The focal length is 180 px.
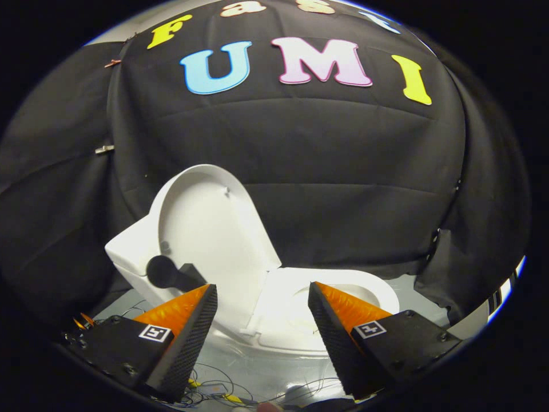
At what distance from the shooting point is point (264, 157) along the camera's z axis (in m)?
0.70

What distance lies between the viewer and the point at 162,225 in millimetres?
231

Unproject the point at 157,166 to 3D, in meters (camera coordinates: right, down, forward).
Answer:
(-0.577, -0.229, 0.762)

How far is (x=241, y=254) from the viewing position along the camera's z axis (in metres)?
0.45

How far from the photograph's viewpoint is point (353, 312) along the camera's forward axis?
9.0 centimetres

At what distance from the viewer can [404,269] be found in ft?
2.91

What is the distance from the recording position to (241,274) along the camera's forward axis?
0.42 m

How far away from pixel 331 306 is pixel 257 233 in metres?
0.43

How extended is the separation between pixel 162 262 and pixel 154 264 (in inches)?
0.44

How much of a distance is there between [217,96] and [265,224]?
2.229 feet

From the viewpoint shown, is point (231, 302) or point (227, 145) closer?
point (231, 302)

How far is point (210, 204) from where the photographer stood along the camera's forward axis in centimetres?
37.3

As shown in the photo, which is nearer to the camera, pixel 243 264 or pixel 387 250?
pixel 243 264

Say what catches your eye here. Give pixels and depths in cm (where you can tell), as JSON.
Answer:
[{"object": "metal clip", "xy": [104, 149]}, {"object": "small white toilet", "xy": [287, 320], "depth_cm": 37.4}, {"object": "dark round knob", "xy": [163, 271], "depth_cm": 17.6}, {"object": "tank", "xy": [134, 257], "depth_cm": 20.0}]

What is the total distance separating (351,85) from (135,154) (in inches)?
42.00

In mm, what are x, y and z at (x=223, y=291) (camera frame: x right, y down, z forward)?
(-103, 203, 332)

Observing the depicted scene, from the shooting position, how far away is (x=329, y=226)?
81.9cm

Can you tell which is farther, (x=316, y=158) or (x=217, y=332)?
(x=316, y=158)
